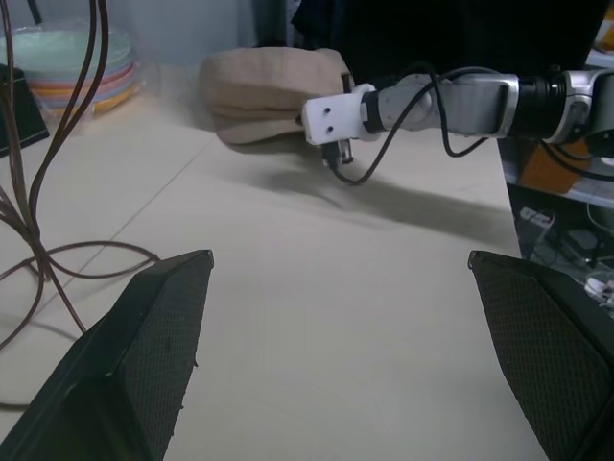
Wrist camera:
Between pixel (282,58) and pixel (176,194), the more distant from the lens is pixel (282,58).
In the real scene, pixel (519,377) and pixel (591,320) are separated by 25 millimeters, point to point.
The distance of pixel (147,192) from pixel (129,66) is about 291 millimeters.
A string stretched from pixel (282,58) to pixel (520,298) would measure 506 millimeters.
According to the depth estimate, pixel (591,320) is 62 millimeters from the camera.
